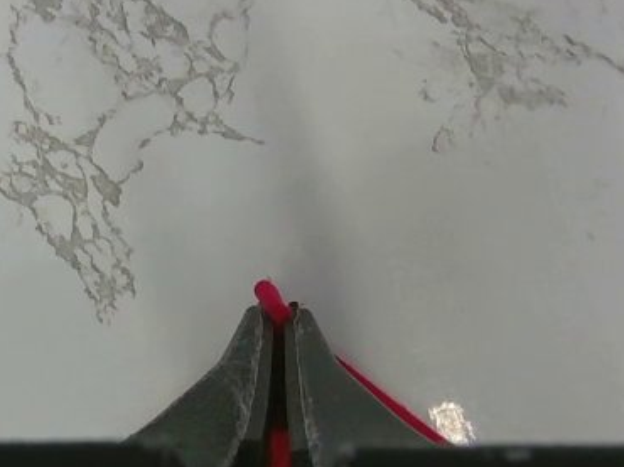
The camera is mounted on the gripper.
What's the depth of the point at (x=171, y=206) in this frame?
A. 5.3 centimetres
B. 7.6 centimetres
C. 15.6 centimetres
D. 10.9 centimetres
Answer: C
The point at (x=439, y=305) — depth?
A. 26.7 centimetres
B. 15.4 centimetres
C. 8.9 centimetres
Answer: B
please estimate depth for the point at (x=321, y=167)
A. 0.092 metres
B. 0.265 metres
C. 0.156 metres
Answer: C
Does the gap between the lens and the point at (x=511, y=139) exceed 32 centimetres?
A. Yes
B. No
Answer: B
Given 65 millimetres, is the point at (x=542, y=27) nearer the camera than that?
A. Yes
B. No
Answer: B
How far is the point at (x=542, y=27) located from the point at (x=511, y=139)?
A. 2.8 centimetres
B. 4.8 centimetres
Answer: A
